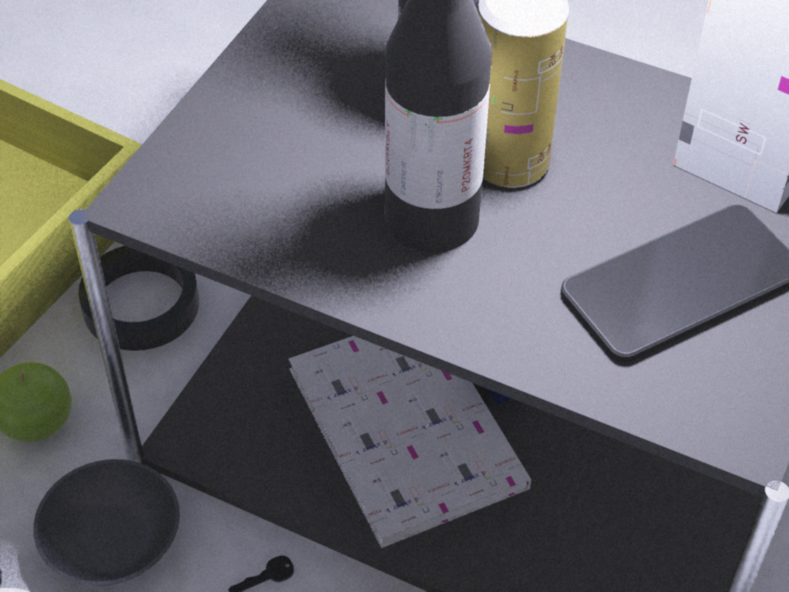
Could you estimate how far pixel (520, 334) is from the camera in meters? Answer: 0.864
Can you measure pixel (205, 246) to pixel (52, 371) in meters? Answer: 0.286
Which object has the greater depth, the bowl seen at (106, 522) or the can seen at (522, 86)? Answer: bowl
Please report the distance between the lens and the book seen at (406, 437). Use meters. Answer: 1.127
